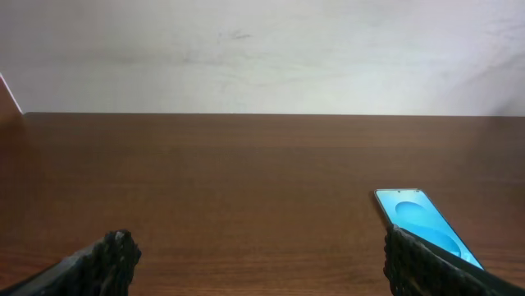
- what's the forward distance to the phone from the fingertips along the gripper's pointing direction
In centimeters, please. Digits only.
= 19.9
- How far do I need to slide sideways to line up with the phone? In centimeters, please.
= right: 19.0
